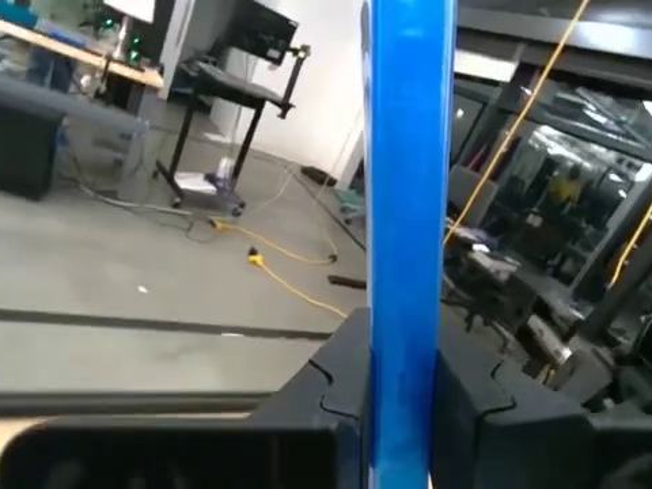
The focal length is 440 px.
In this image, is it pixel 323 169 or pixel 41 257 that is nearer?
pixel 41 257

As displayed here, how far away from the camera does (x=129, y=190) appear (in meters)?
3.108

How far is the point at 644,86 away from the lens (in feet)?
10.899

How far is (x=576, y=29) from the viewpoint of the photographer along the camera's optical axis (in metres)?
3.624

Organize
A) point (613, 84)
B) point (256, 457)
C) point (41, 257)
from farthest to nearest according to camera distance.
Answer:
point (613, 84), point (41, 257), point (256, 457)

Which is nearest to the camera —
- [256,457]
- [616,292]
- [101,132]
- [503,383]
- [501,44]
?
[256,457]

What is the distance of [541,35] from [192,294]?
3.605m

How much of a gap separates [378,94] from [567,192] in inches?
160.12

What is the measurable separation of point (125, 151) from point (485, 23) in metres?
3.411

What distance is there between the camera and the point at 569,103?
3.712 m

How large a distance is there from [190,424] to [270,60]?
3.484 m

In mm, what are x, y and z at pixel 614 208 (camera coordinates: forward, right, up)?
(3340, 2233, 279)

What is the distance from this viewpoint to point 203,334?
6.936 ft

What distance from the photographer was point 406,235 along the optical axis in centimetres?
6.9

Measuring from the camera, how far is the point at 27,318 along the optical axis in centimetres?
174.1

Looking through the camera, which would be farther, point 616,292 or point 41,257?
point 41,257

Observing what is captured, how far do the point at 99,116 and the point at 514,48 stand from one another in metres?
3.496

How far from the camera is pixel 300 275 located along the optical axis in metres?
3.168

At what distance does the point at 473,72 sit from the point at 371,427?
4700 millimetres

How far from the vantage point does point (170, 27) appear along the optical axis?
10.644ft

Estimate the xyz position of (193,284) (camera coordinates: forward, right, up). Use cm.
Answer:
(246.8, -74.1, -22.5)

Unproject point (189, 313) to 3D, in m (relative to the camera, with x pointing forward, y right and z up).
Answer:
(2.225, -0.689, -0.347)
